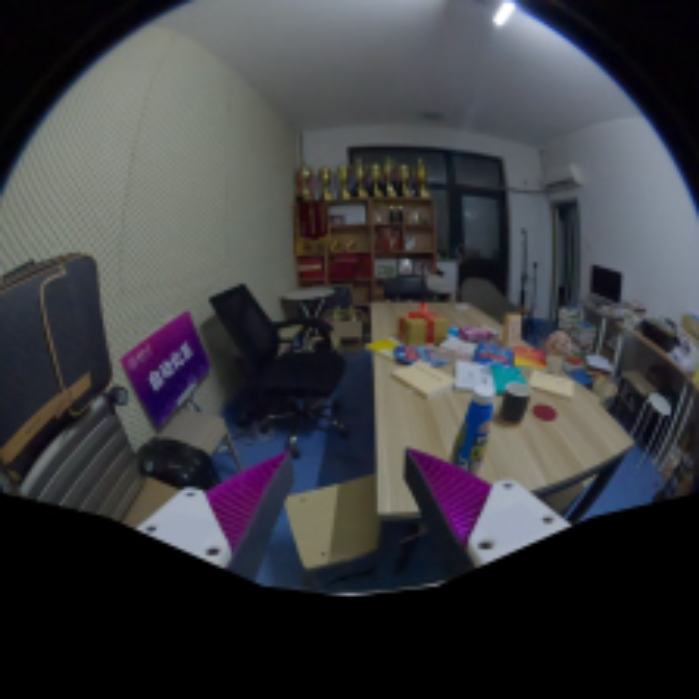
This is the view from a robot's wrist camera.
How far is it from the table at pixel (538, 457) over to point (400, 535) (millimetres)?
402 mm.
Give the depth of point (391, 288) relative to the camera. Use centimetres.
272.0 cm.
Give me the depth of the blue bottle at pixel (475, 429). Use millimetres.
453 mm.
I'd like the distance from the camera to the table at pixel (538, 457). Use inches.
20.5 in.
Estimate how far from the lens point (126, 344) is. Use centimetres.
94.8 cm.
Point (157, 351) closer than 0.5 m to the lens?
No.
